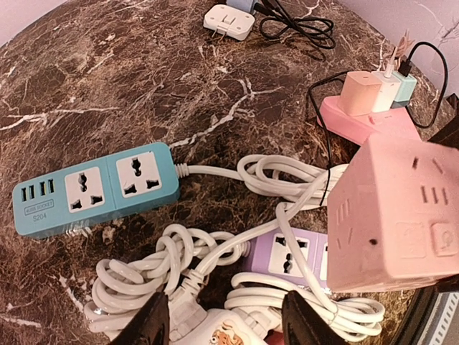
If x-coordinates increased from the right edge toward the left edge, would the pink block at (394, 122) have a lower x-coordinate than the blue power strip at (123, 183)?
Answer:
Yes
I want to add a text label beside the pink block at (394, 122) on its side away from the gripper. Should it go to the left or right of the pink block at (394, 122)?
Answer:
Right
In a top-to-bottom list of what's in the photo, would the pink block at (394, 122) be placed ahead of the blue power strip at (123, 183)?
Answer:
Yes
